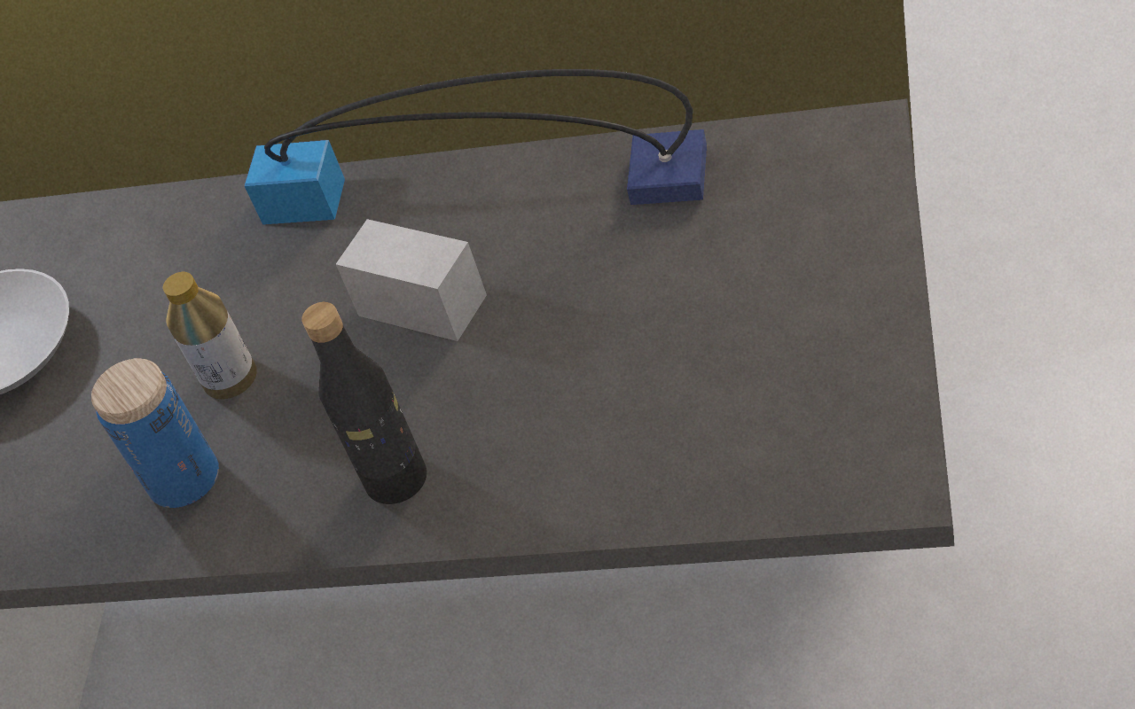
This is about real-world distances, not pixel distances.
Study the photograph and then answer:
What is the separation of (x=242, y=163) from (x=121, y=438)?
0.812m

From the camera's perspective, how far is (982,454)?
2511 millimetres

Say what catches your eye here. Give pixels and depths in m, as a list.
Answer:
- jar (154, 432): 1.554 m

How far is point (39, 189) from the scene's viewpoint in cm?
235.3

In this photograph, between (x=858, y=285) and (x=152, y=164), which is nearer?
(x=858, y=285)

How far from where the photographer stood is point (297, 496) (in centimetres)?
161.9

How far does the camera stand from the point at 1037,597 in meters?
2.346

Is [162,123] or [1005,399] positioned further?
[1005,399]

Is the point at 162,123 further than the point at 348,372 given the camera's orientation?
Yes

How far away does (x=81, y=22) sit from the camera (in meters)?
2.124

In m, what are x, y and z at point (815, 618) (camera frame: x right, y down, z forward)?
(0.341, 0.363, 2.394)

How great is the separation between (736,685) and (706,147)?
0.866 metres

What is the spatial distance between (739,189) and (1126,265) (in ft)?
3.766

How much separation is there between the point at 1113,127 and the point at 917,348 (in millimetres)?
1458

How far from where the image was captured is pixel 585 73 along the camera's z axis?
67.72 inches

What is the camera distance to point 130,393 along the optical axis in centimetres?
154.4

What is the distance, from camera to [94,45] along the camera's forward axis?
2151mm

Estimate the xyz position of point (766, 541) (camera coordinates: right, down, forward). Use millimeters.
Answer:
(170, 159, 1487)
